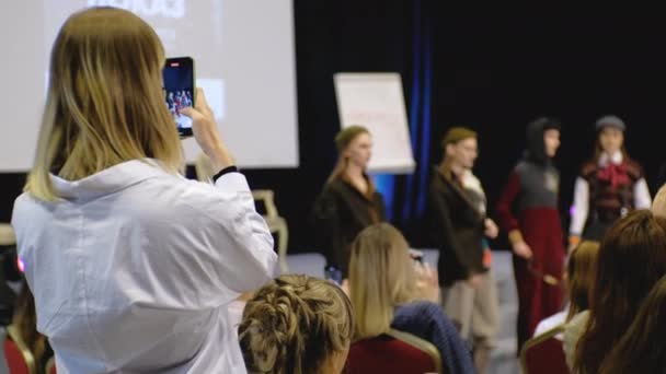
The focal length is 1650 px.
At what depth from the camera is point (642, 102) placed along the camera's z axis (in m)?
13.9

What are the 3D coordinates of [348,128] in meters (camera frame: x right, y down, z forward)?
(0.07, -0.27, 7.74)

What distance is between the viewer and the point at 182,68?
2393mm

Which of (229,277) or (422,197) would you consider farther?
(422,197)

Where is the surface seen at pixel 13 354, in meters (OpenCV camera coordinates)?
(-0.88, 0.46, 4.56)

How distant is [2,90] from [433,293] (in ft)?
11.0

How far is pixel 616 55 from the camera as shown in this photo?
46.0 ft

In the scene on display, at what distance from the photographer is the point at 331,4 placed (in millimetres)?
13451

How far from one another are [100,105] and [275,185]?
11.3m

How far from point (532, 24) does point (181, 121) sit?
475 inches

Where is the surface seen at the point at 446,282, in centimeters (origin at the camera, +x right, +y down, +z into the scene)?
(55, 46, 798)

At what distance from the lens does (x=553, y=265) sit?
29.4 ft

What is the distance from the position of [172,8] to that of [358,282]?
4.29m

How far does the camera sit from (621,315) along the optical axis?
3045 mm

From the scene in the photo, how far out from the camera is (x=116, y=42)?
2.10 metres

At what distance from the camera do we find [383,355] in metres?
4.32

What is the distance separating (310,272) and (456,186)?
3111mm

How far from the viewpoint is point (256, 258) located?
2.11 m

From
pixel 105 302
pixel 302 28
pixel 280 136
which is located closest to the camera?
pixel 105 302

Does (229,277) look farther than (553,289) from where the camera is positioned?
No

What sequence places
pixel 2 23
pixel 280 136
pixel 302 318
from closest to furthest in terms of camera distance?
pixel 302 318
pixel 2 23
pixel 280 136

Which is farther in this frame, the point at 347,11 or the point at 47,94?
the point at 347,11

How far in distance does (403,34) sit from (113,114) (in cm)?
1229
